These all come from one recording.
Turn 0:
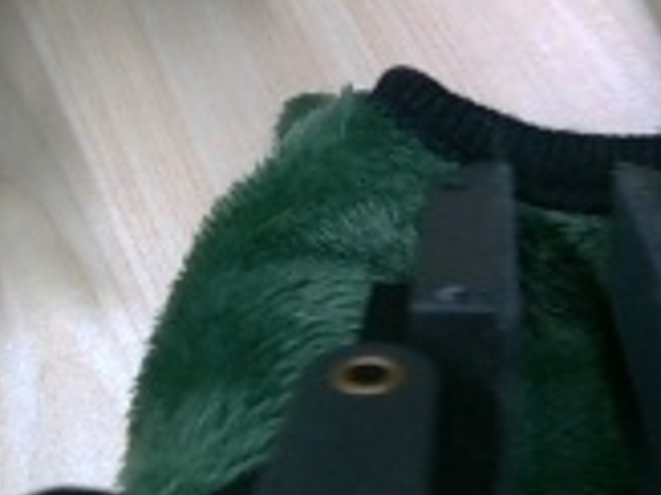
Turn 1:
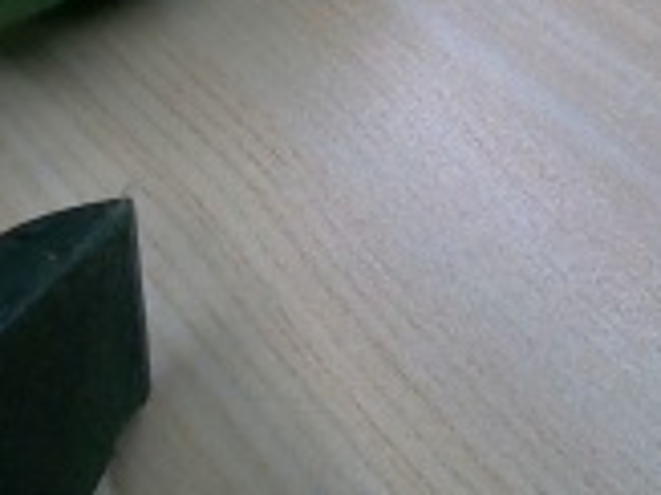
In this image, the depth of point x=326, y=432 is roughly 9.9 cm.
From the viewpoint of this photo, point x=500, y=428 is 9.7 cm away.
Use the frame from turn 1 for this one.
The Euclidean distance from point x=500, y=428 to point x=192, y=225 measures 4.4 cm.
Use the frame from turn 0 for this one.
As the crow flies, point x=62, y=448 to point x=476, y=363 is 10.9 cm.
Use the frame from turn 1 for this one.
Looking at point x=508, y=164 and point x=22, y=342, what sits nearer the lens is point x=22, y=342.
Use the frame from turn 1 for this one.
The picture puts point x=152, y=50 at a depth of 12.3 cm.
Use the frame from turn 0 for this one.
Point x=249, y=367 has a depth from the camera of 9.6 cm.
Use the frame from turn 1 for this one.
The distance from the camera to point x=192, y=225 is 11.2 cm.
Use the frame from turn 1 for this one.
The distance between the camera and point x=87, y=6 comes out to 12.8 cm.
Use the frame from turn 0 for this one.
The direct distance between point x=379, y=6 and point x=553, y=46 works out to 3.9 cm.
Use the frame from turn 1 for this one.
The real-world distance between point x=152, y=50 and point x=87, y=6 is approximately 1.3 cm.
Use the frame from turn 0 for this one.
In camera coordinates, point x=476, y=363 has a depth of 7.0 cm.
